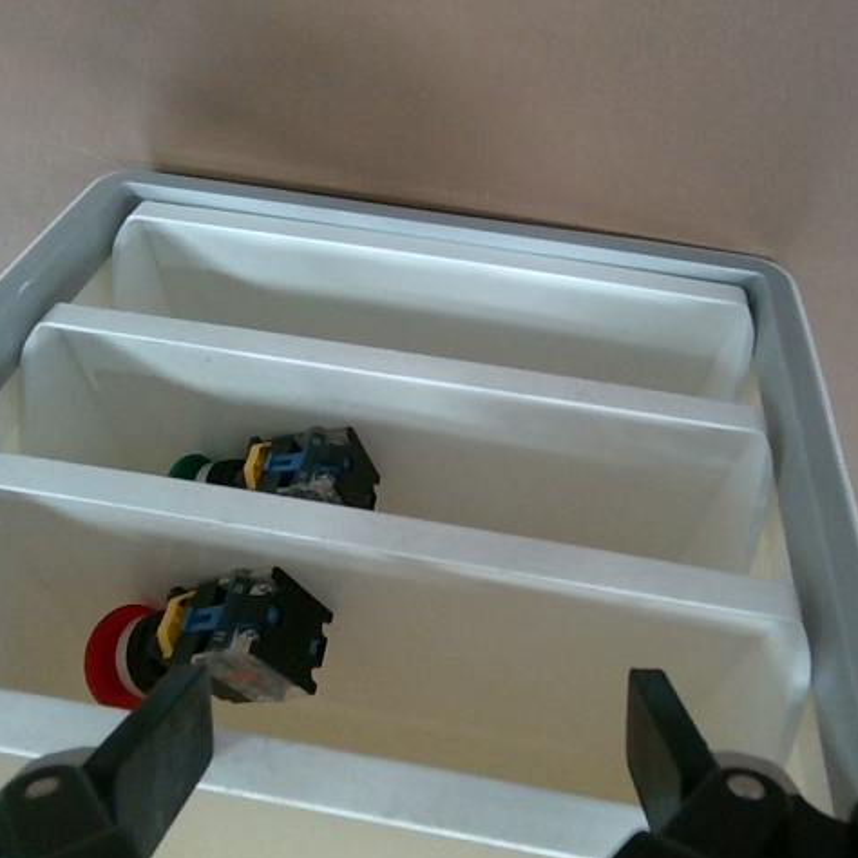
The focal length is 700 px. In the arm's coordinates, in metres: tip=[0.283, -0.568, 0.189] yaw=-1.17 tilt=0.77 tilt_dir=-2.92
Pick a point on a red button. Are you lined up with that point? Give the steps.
Red button: pixel (218, 636)
Going straight down, the gripper lands at: (451, 564)
Gap right in the picture ≈ -0.071 m
Gap up in the picture ≈ -0.035 m
Picture right, in the arm's axes = (cos(yaw), sin(yaw)) = (cos(-1.17), sin(-1.17)) = (0.390, -0.921)
Picture up, in the arm's axes = (-sin(yaw), cos(yaw)) = (0.921, 0.390)
Move = gap right × picture right + gap up × picture up = -0.071 × (0.390, -0.921) + (-0.035) × (0.921, 0.390) = (-0.060, 0.052) m
Target = tip + move = (0.283, -0.568) + (-0.060, 0.052) = (0.223, -0.516) m
Length of the move = √((-0.060)² + 0.052²) = 0.079 m
Lined up (within 0.02 m)? 0.079 ≥ 0.02, so no
